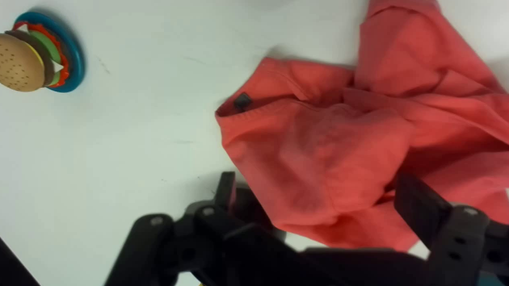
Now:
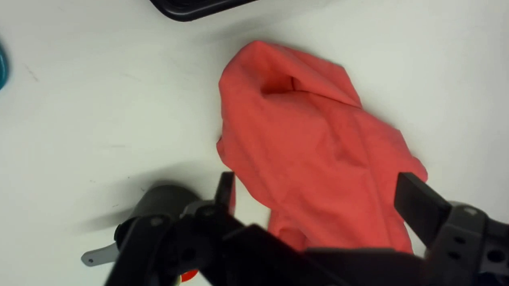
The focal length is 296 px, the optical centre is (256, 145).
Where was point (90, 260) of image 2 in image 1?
hidden
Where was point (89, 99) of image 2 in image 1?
[154, 91]
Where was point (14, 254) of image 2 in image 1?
[104, 248]
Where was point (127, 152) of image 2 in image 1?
[195, 150]
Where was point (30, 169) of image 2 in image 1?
[109, 166]
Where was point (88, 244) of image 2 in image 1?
hidden
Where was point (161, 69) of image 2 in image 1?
[226, 49]
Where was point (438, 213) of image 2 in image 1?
on the gripper
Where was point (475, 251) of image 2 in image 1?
on the gripper
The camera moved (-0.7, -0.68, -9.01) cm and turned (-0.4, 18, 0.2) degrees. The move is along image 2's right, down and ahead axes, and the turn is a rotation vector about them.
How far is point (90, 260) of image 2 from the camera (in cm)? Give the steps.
In image 1: hidden, so can't triangulate
Depth ≈ 43.3 cm
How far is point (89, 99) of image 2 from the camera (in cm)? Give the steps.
In image 1: (154, 91)
Lens distortion: small
With the camera's turn undone = (154, 91) rotated by (0.4, -18, -0.2) degrees = (32, 79)
Parallax in x = 32 − 89 = -57 px
Pixels from centre = 32 − 256 = -224 px
Depth = (focal length × move right − pixels from centre × move ahead) ÷ parallax = (296 × (-0.7) − (-224) × (-9.01)) ÷ (-57) = (-207.2 − 2018.24) ÷ (-57) = -2225.44 ÷ (-57) = 39.0 cm
